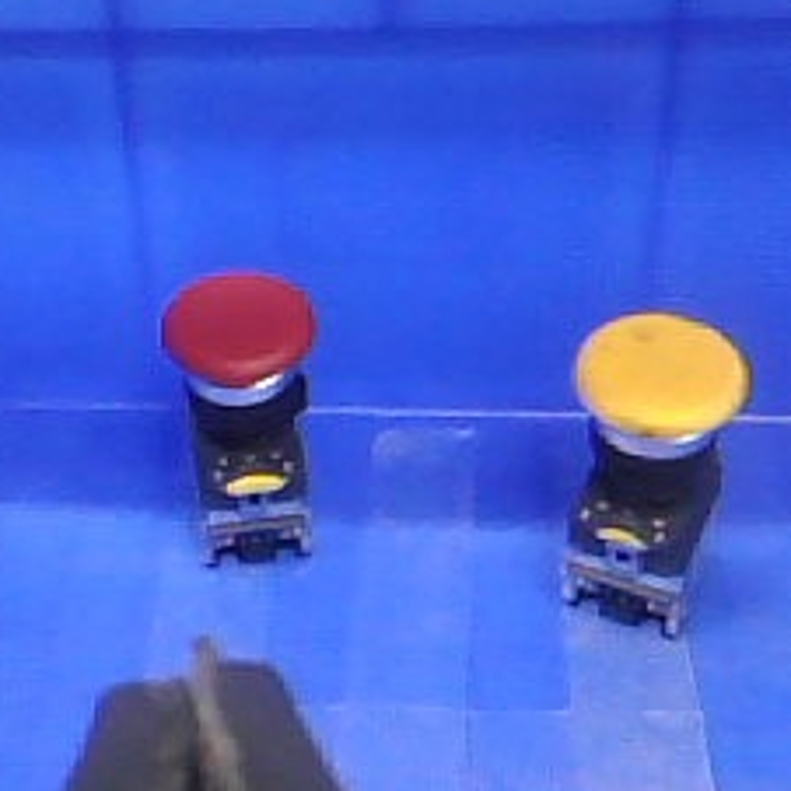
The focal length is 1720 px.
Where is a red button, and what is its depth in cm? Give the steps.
Position in the image: (236, 330)
Endpoints: (162, 330), (316, 330)
Size in pixels = 316 - 162 = 154 px
Actual size: about 3.9 cm
Distance = focal length * actual size / size in pixels = 1720 * 3.9 / 154 = 43.6 cm
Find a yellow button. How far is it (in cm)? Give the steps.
Position in the image: (656, 376)
Endpoints: (575, 374), (750, 374)
Size in pixels = 750 - 575 = 175 px
Actual size: about 3.9 cm
Distance = focal length * actual size / size in pixels = 1720 * 3.9 / 175 = 38.3 cm
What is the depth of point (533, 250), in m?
0.466
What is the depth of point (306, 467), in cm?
45.4
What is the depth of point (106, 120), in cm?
45.7
